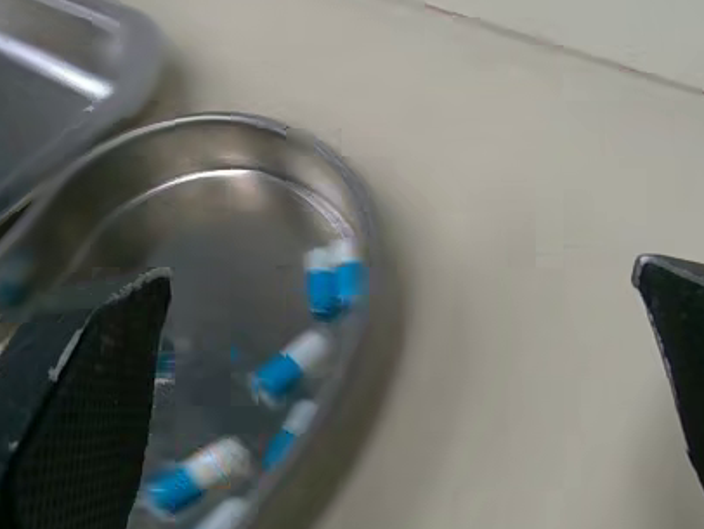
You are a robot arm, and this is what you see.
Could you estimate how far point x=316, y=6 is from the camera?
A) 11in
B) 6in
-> A) 11in
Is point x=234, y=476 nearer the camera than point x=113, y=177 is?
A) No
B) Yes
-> B) Yes
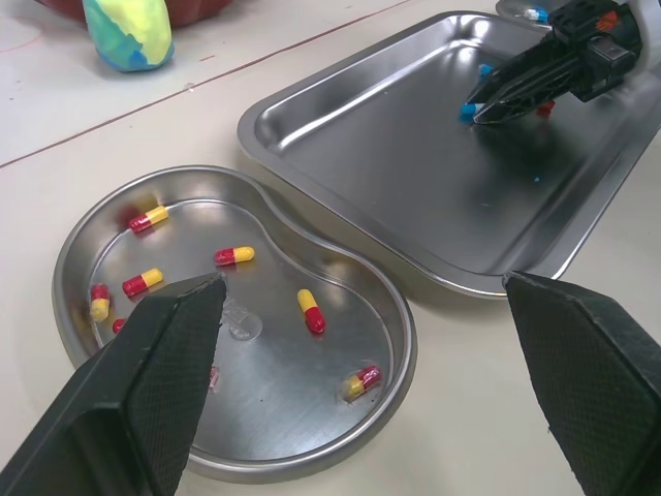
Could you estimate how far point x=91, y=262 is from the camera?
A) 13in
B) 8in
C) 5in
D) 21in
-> B) 8in
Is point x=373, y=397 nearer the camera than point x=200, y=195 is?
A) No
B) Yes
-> B) Yes
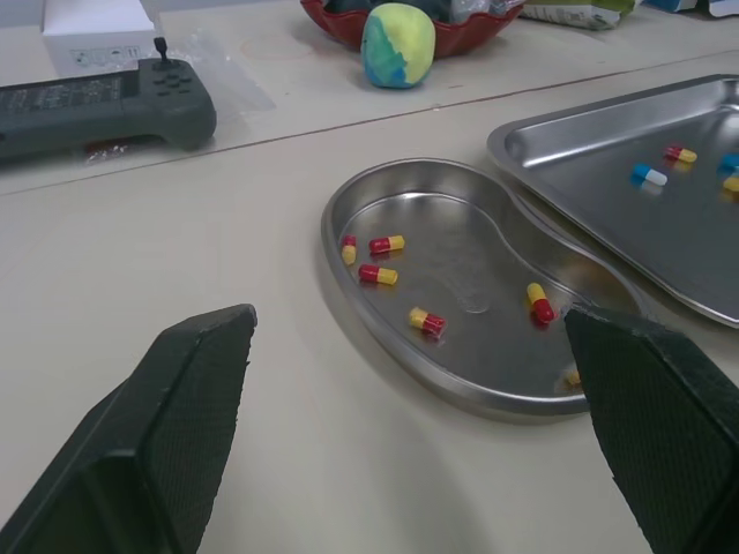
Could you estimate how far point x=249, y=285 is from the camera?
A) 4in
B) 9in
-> B) 9in
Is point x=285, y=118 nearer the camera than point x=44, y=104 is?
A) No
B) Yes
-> A) No
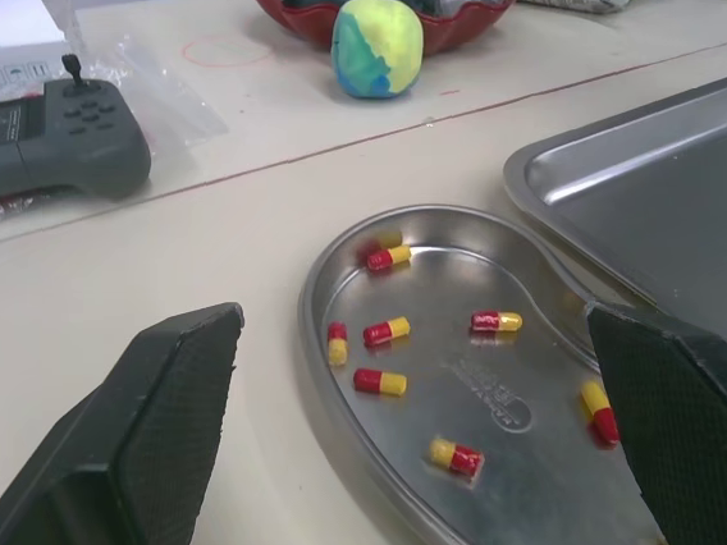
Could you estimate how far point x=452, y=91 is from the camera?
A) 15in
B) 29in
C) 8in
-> A) 15in
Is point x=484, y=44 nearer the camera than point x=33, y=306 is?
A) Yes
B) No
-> B) No
